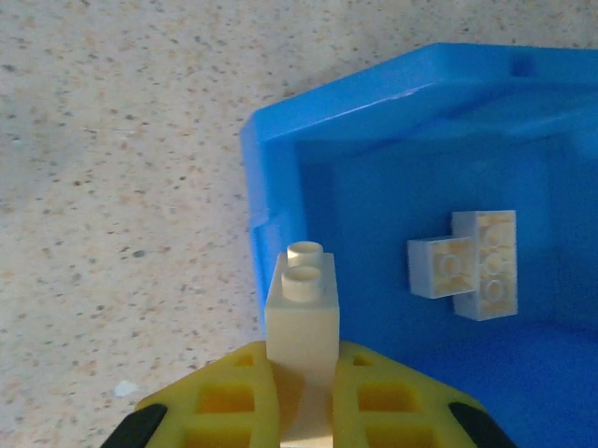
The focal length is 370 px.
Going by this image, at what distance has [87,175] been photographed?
164 mm

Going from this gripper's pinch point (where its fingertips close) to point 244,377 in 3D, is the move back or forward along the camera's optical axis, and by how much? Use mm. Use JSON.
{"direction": "back", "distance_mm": 21}

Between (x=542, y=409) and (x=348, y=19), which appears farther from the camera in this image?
(x=348, y=19)

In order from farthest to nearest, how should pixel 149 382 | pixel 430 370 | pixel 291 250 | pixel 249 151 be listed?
pixel 430 370 > pixel 149 382 > pixel 249 151 > pixel 291 250

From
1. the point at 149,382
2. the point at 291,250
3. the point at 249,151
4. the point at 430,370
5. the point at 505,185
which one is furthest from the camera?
the point at 505,185

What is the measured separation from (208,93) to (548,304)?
268 millimetres

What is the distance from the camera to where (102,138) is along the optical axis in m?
0.17

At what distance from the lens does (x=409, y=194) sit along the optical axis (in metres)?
0.22

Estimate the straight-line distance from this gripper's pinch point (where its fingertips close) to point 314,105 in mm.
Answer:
79

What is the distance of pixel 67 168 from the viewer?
16.2 centimetres

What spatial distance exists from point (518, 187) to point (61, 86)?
0.28m

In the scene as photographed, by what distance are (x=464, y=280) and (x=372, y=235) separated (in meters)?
0.06

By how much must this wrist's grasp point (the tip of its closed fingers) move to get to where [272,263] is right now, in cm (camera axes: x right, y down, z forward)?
(-1.3, -2.0, 5.5)

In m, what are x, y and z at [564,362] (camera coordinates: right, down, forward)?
(0.145, 0.074, 0.198)

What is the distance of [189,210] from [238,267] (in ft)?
0.12

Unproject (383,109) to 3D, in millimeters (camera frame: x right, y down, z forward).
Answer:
(26, -37, 114)

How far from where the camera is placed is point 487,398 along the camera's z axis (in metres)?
0.17

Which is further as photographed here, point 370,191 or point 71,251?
point 370,191

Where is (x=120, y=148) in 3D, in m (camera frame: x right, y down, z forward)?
(-0.084, -0.037, 0.169)

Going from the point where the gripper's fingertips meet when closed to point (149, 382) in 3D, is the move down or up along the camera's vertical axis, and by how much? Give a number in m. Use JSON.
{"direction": "down", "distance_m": 0.039}

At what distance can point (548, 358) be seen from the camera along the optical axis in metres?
0.20

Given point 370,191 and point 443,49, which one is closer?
point 443,49

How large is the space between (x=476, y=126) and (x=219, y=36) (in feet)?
0.44

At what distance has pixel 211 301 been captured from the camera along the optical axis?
0.604 ft

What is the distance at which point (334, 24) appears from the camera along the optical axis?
0.680ft

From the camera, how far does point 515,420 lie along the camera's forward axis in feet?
0.51

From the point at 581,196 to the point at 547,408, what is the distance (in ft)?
0.53
